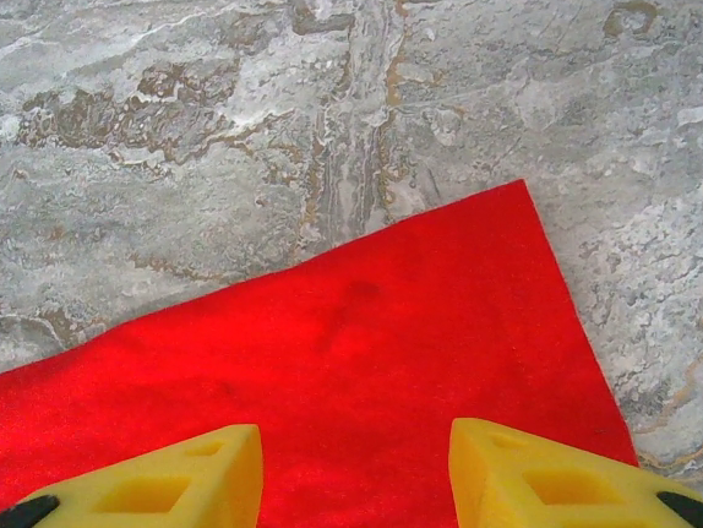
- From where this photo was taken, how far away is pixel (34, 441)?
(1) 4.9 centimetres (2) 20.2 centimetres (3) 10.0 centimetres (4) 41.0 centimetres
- (2) 20.2 centimetres
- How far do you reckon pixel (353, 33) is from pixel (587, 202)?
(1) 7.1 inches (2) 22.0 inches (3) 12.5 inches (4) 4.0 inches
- (4) 4.0 inches
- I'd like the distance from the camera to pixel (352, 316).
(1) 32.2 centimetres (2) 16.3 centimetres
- (2) 16.3 centimetres
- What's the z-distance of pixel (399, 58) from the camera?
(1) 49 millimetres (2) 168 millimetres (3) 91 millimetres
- (2) 168 millimetres
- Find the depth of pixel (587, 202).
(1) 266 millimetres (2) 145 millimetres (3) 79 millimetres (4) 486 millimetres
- (2) 145 millimetres
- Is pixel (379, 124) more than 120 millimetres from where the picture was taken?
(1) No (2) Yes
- (2) Yes
